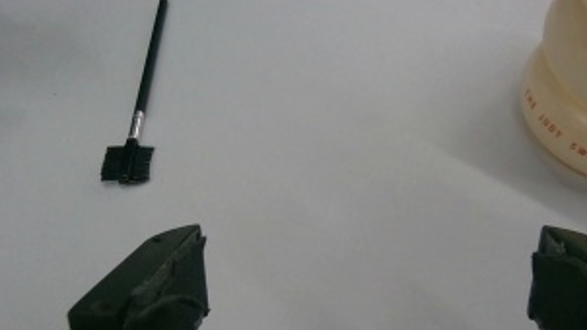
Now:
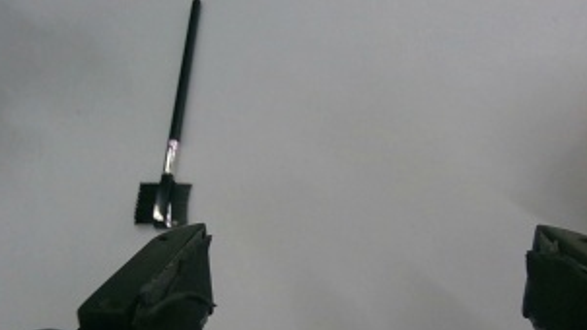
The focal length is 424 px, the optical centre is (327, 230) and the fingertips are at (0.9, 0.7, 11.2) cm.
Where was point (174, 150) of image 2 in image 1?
[140, 119]
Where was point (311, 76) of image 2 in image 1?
[264, 57]
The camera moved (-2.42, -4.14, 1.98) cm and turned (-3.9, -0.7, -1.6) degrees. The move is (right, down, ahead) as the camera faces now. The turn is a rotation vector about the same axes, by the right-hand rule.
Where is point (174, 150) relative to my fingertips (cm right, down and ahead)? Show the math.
Same point in image 1: (140, 119)
Lens distortion: small
With the camera's turn undone = (140, 119) rotated by (3.9, 0.7, 1.6) degrees = (146, 83)
Disparity in y = 83 - 150 = -67 px
Pixels from centre = 83 - 230 = -147 px
Depth = (focal length * move down - pixels from centre * move ahead) / disparity = (424 * (-4.14) - (-147) * 1.98) / (-67) = (-1755.36 - (-291.06)) / (-67) = -1464.3 / (-67) = 21.9 cm
Right of the camera = (x - centre x) * depth / focal length = (174 - 327) * 21.9 / 424 = -7.9 cm
Down from the camera = (y - centre y) * depth / focal length = (150 - 230) * 21.9 / 424 = -4.1 cm
From the fingertips = (right, down, depth) - fingertips = (-7.9, -4.1, 21.9) - (0.9, 0.7, 11.2) = (-8.8, -4.8, 10.7) cm
Between the fingers? no
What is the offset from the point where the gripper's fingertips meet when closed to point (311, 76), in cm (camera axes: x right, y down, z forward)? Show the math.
Same point in image 1: (264, 57)
Lens distortion: small
With the camera's turn undone = (264, 57) rotated by (3.9, 0.7, 1.6) degrees = (273, 21)
Disparity in y = 21 - 76 = -55 px
Pixels from centre = 21 - 230 = -209 px
Depth = (focal length * move down - pixels from centre * move ahead) / disparity = (424 * (-4.14) - (-209) * 1.98) / (-55) = (-1755.36 - (-413.82)) / (-55) = -1341.54 / (-55) = 24.4 cm
Right of the camera = (x - centre x) * depth / focal length = (311 - 327) * 24.4 / 424 = -0.9 cm
Down from the camera = (y - centre y) * depth / focal length = (76 - 230) * 24.4 / 424 = -8.9 cm
From the fingertips = (right, down, depth) - fingertips = (-0.9, -8.9, 24.4) - (0.9, 0.7, 11.2) = (-1.8, -9.6, 13.2) cm
Between the fingers? no
